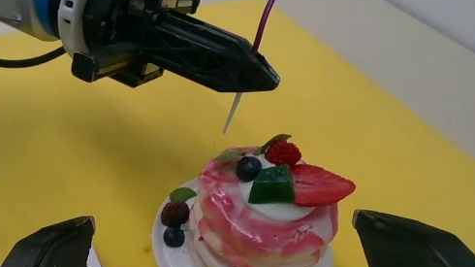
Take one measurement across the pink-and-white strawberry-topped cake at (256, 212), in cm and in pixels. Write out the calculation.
True size ≈ 8.5 cm
Opposite edges: (205, 166), (316, 266)
Apparent size = √((316 - 205)² + (266 - 166)²) = 149 px
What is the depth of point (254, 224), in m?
0.196
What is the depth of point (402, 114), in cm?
41.6
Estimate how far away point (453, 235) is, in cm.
7.4
